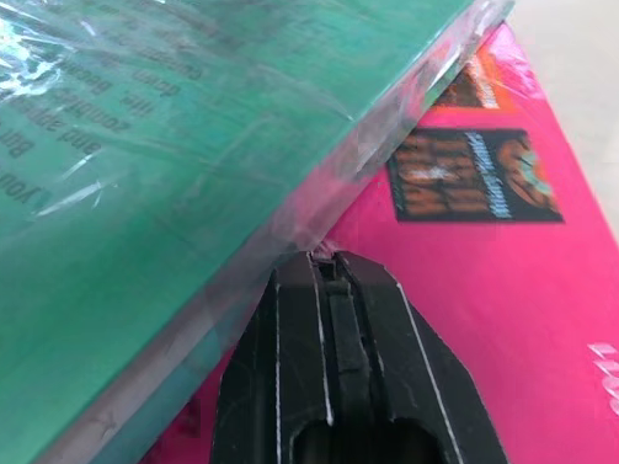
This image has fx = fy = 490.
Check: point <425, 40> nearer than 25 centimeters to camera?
yes
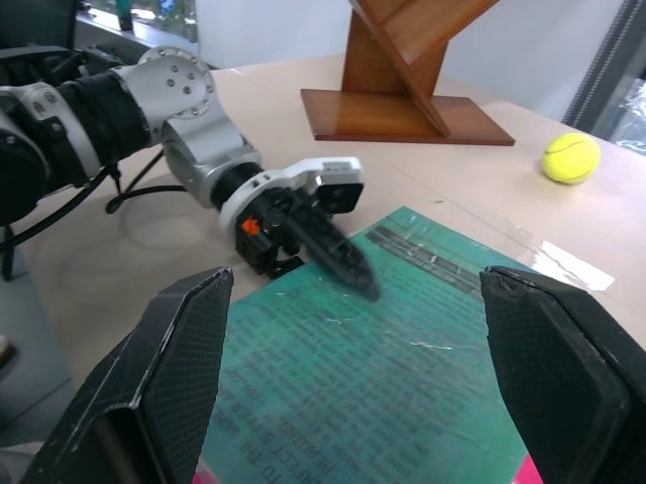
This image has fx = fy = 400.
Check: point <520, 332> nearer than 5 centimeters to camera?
no
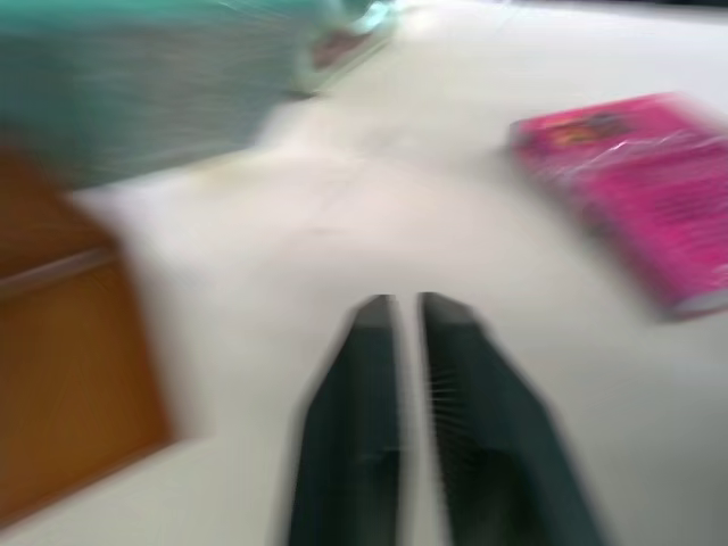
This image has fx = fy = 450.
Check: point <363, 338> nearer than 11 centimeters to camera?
yes
